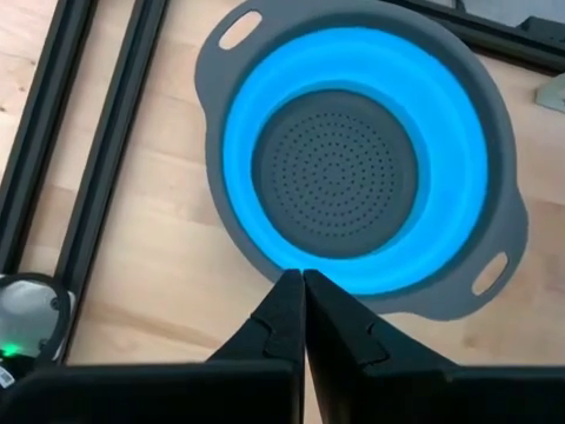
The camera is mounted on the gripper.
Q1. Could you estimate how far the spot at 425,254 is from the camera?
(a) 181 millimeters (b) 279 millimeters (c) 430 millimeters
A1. b

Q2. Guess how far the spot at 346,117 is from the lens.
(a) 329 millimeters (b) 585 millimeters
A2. a

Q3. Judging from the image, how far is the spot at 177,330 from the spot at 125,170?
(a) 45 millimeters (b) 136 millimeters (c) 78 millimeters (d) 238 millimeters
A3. b

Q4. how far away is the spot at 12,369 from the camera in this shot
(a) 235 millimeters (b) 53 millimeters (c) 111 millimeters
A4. a

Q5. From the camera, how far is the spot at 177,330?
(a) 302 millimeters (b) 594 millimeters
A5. a

